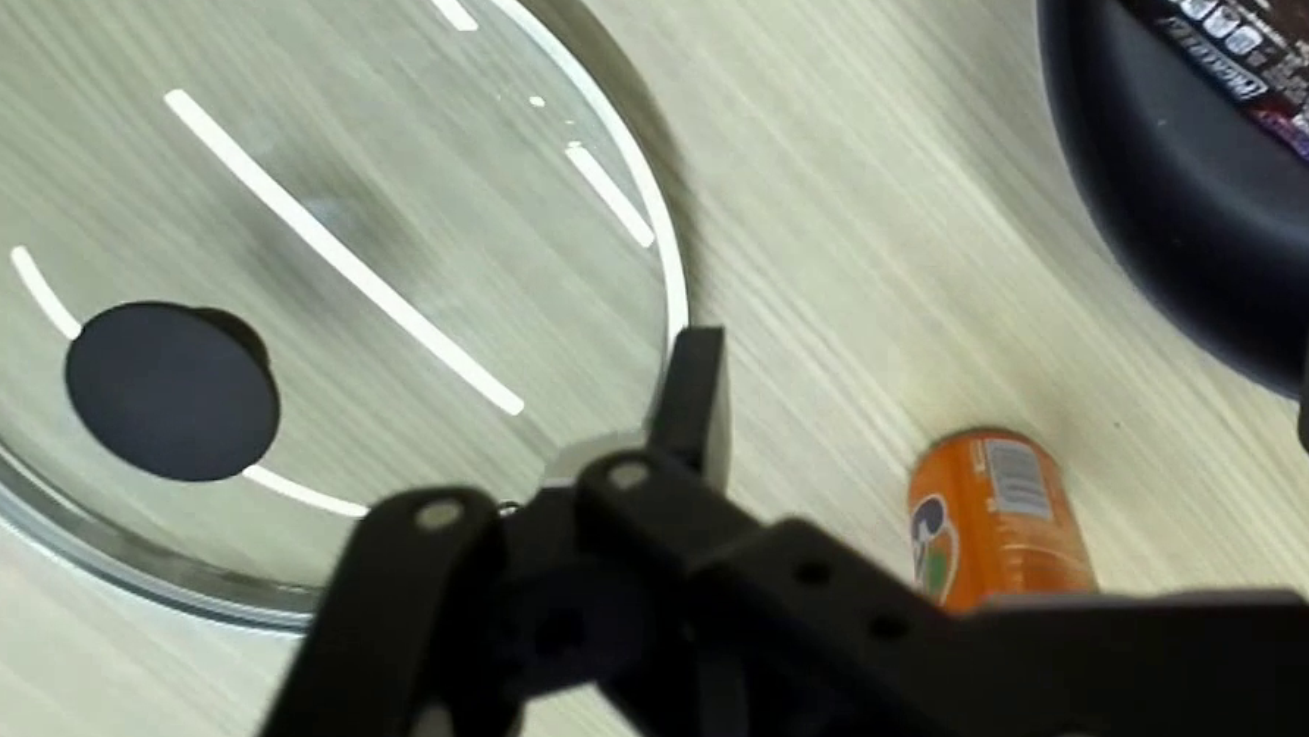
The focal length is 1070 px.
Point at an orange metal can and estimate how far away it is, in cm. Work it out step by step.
Location: (998, 527)
Edges: (909, 528), (1069, 504)
Size in pixels = √((1069 - 909)² + (528 - 504)²) = 162 px
Actual size ≈ 5.3 cm
Distance = focal length × actual size / size in pixels = 1070 × 5.3 / 162 = 35.0 cm
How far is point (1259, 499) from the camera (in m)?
0.39
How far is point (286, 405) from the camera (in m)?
0.38
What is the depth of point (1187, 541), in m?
0.40
